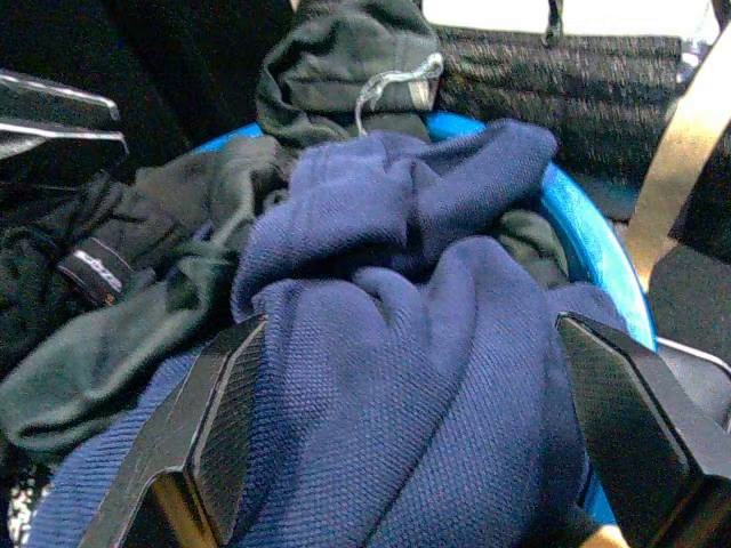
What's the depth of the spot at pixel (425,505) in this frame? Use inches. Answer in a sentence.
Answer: The depth is 3.7 inches.
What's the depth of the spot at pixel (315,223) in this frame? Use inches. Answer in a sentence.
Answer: The depth is 5.6 inches.
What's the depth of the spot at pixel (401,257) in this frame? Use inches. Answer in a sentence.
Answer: The depth is 6.2 inches.
